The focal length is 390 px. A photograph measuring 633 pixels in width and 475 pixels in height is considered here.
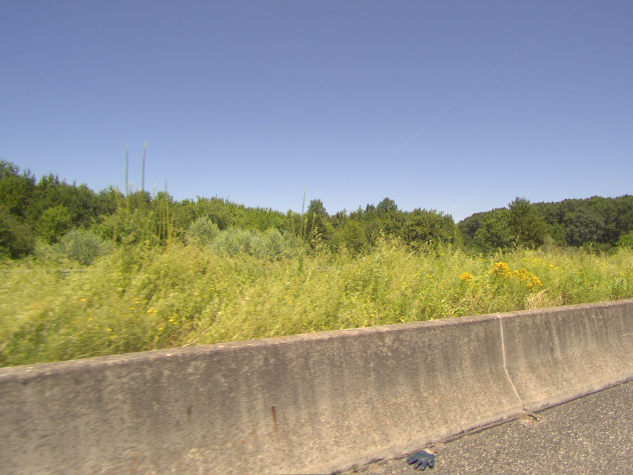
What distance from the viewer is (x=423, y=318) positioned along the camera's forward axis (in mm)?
3833

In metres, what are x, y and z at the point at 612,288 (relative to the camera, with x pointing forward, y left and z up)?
(5.56, -4.23, -0.71)

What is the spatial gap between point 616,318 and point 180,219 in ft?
134

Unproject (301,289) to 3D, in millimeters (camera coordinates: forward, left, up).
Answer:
(3807, 143, -492)

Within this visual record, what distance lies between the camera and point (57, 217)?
36940 millimetres

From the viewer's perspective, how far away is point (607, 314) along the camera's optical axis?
473cm

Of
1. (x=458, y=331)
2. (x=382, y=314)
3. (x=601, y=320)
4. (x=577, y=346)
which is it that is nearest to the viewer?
(x=458, y=331)

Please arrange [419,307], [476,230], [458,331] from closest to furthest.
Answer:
1. [458,331]
2. [419,307]
3. [476,230]

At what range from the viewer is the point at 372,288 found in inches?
154

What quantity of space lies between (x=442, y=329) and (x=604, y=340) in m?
2.77

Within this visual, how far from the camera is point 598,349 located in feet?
14.7

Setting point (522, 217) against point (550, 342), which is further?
point (522, 217)

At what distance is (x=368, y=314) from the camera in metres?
3.64

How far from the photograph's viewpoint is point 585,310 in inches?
176

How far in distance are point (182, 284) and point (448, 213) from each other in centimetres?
6397

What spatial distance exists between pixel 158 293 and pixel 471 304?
126 inches

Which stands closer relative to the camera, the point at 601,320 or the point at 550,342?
the point at 550,342

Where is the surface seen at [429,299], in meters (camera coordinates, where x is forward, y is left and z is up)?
(3.94, -1.15, -0.61)

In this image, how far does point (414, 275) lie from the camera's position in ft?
14.8

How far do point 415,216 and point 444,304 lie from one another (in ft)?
188

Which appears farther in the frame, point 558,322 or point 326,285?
point 558,322

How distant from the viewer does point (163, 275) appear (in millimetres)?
3375

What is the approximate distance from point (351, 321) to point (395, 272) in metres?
1.26
